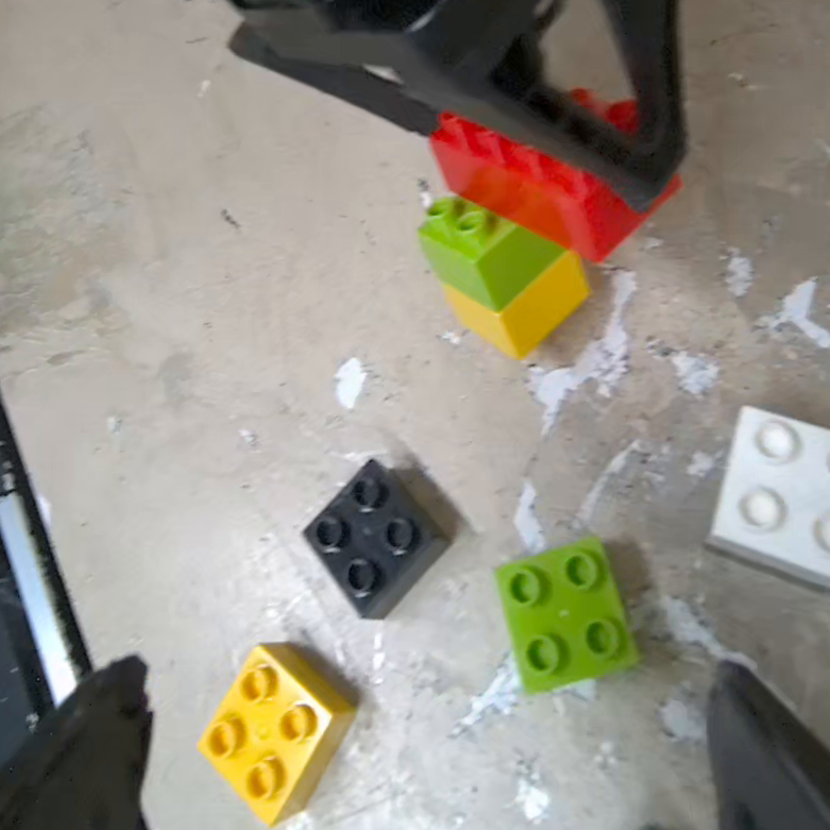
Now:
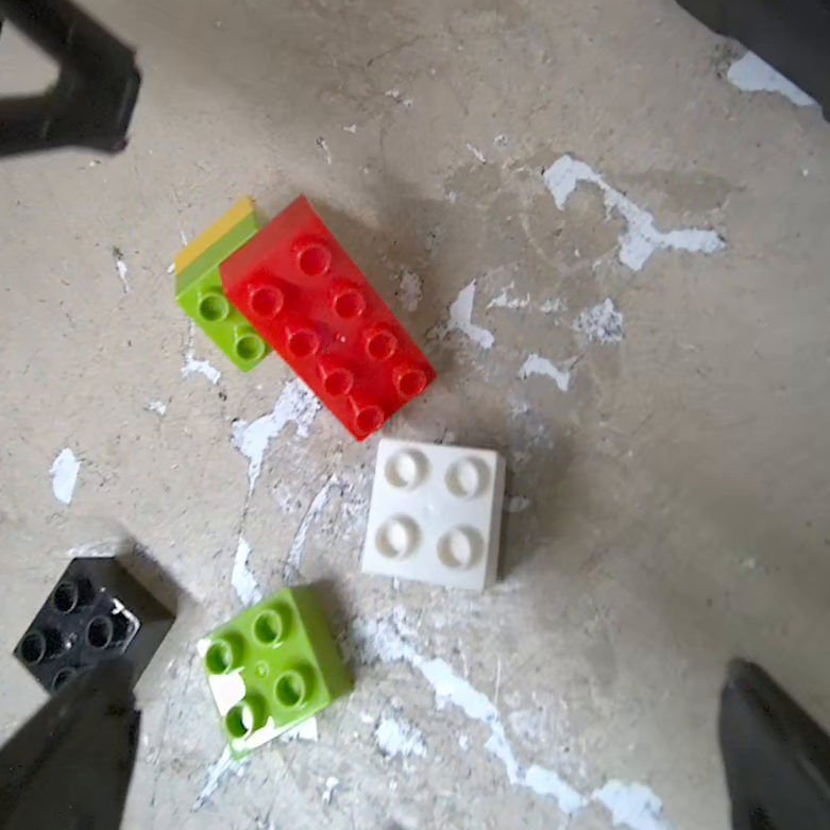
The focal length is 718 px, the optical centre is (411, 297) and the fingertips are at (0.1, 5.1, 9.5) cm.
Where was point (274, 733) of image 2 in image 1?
[561, 680]
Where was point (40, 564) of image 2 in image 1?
[317, 460]
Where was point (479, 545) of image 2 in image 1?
out of view
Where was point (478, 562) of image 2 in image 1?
out of view
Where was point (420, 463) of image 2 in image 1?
[793, 439]
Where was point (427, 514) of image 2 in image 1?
[796, 493]
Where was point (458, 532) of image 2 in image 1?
out of view
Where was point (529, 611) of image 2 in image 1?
out of view
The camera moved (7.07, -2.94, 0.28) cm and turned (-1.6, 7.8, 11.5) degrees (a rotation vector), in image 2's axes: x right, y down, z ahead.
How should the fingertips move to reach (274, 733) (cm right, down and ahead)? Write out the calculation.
In image 1: (561, 680)
Lens distortion: small
With the camera's turn undone = (561, 680) rotated by (1.6, -7.8, -11.5) degrees = (529, 619)
Shift in x = 529 - 274 = 255 px
Pixels from centre = 529 - 411 = 118 px
Depth = (focal length · move right - pixels from centre · move ahead) / shift = (718 · 7.07 - 118 · 0.28) / 255 = (5076.26 - 33.04) / 255 = 5043.22 / 255 = 19.8 cm
Right of the camera ≈ -3.8 cm
Down from the camera ≈ 11.2 cm
From the fingertips = (right, down, depth) - fingertips = (-3.8, 11.2, 19.8) - (0.1, 5.1, 9.5) = (-3.9, 6.1, 10.3) cm
Would the fingertips close on that exact spot? no
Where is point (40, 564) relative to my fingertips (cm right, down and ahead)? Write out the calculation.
In image 1: (317, 460)
Lens distortion: small
With the camera's turn undone = (317, 460) rotated by (1.6, -7.8, -11.5) degrees = (250, 468)
Shift in x = 250 - 40 = 210 px
Pixels from centre = 250 - 411 = -161 px
Depth = (focal length · move right - pixels from centre · move ahead) / shift = (718 · 7.07 - (-161) · 0.28) / 210 = (5076.26 - (-45.08)) / 210 = 5121.34 / 210 = 24.4 cm
Right of the camera ≈ -12.6 cm
Down from the camera ≈ 8.5 cm
From the fingertips = (right, down, depth) - fingertips = (-12.6, 8.5, 24.4) - (0.1, 5.1, 9.5) = (-12.7, 3.4, 14.9) cm
Would the fingertips close on that exact spot? no
